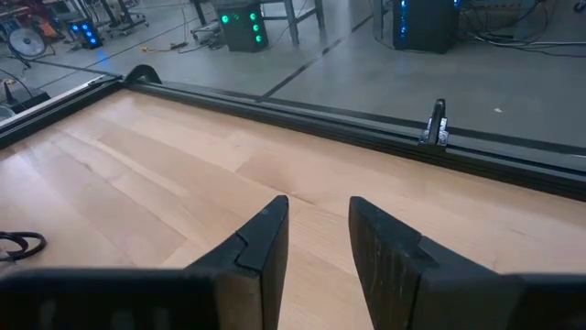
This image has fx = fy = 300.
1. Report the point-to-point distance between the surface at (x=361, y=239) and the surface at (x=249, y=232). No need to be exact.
4 cm
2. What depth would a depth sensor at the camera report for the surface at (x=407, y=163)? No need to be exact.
31 cm
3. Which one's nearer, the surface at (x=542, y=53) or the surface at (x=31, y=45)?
The surface at (x=542, y=53)
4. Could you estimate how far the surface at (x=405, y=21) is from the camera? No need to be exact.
264 cm
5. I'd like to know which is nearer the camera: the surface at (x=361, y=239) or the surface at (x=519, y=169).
The surface at (x=361, y=239)
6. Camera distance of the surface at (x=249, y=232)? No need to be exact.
8 cm
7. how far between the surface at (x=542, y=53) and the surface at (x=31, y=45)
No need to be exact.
590 cm
